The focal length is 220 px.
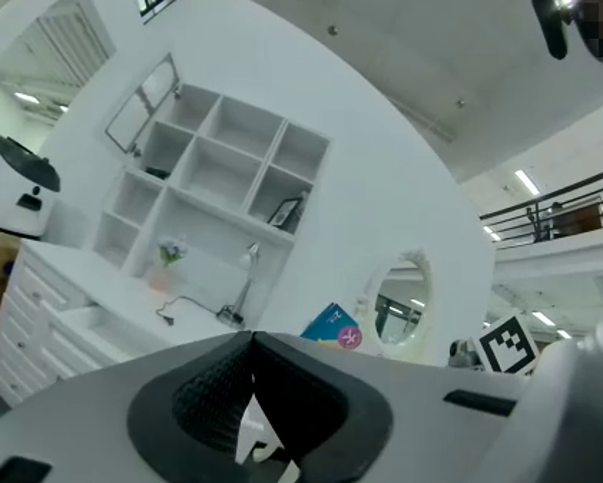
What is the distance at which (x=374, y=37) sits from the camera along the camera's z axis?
325.8 cm

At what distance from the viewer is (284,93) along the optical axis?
1.41 metres

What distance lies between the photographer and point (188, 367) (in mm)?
66

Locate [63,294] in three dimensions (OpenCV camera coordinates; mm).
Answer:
(-741, 196, 429)

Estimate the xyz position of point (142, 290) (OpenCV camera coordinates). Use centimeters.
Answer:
(-69.2, 23.5, 78.9)

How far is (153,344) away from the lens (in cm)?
59.2

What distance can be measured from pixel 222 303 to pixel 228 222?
0.46 metres

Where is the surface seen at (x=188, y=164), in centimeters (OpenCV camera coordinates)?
(-59.9, -42.0, 100.9)

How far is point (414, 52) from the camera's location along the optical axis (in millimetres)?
3336

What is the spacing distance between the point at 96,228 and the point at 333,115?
1713 mm

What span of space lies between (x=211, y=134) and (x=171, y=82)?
1.270 ft

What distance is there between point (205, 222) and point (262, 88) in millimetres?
1111

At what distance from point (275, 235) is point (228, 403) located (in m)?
0.97

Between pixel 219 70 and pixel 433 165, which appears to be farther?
pixel 433 165

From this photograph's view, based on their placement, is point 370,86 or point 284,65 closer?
point 284,65

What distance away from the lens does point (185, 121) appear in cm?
115.9

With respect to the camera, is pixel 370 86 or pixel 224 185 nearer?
pixel 224 185

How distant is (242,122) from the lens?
121.6 centimetres

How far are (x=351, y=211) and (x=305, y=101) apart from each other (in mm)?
892

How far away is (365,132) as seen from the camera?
154.7 centimetres

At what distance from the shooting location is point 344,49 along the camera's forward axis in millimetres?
3620
